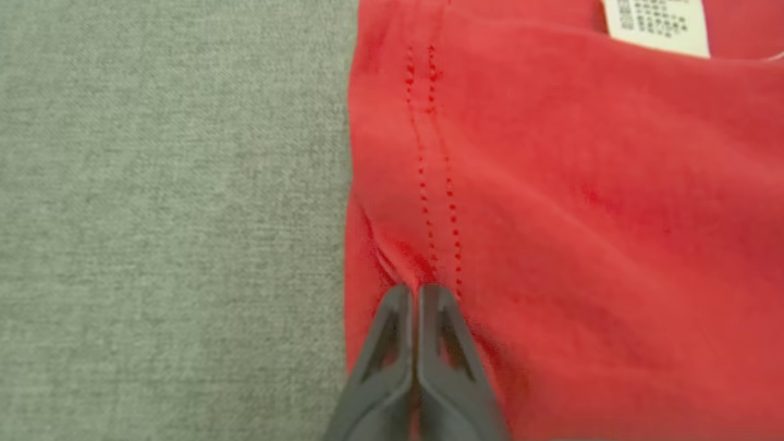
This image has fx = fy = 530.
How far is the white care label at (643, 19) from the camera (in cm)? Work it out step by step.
Real size ≈ 2.7 cm
Edges: (605, 15), (705, 26)
Size in the image = √((705 - 605)² + (26 - 15)²) = 101 px
Distance from the camera = focal length × real size / size in the image = 530 × 2.7 / 101 = 14.2 cm
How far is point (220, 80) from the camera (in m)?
0.125
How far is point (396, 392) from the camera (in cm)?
7.7
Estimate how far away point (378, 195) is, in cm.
10.8
